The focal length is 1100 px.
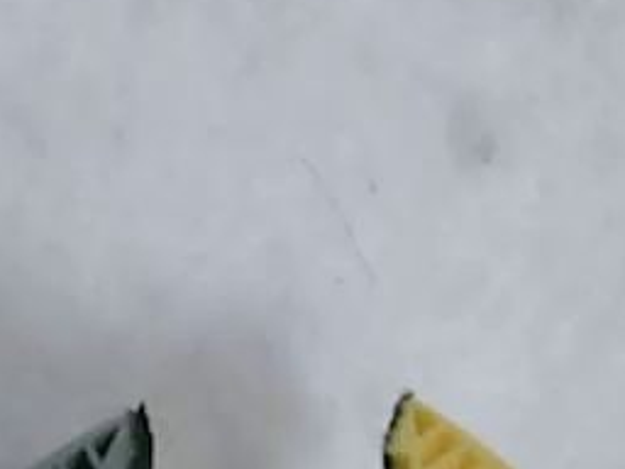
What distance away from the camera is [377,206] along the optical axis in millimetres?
157

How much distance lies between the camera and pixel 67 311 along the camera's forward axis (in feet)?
0.492

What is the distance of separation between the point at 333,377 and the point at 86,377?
34mm

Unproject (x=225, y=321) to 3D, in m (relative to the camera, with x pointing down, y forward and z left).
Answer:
(0.012, 0.152, 0.012)

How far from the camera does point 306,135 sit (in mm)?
157

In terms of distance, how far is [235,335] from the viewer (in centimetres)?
15.2

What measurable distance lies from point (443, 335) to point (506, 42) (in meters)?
0.044

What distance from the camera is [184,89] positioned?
6.12 inches

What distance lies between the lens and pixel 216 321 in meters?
0.152

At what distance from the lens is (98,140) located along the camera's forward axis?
15.3 centimetres

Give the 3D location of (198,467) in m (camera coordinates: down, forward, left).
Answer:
(0.032, 0.148, 0.015)

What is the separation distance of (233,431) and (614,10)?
0.269 feet

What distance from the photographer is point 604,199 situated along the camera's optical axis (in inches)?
6.32

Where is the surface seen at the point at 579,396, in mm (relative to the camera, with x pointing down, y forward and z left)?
(22, 155, -37)

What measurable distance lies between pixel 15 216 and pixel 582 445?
84mm

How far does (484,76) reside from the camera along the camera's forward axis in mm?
162

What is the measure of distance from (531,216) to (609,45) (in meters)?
0.028
